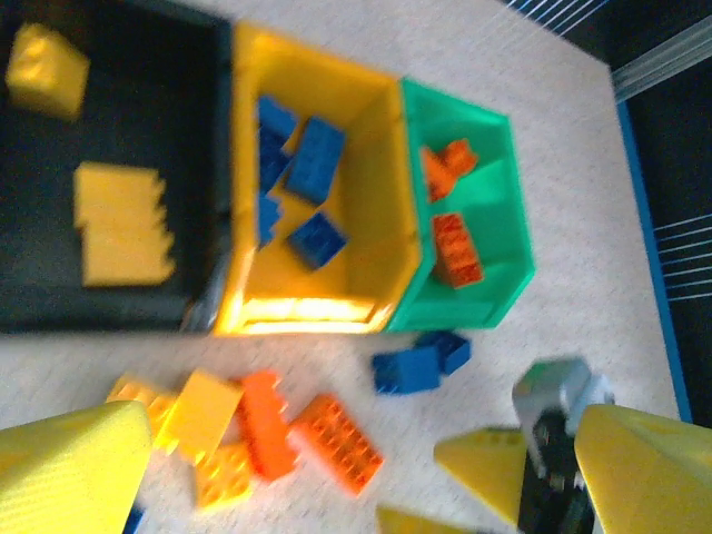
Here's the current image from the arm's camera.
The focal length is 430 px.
In the left-right direction, how far is the small blue lego at (317, 241) from the fingers?
0.033 m to the left
How does the arm need to move the fingertips, in the gripper frame, to reach the yellow lego at (48, 72)?
0.174 m to the left; 0.061 m up; 0.188 m forward
teleop check: sideways distance from claw to the orange brick at (325, 425)?
0.024 m to the left
What vertical jog, in the gripper frame, puts the fingertips in line with the orange brick at (325, 425)?
0.149 m down
Estimate depth: the small blue lego at (317, 241).
around 0.309 m
For the yellow bin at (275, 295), what's the left/right correction for the gripper?
0.053 m to the left
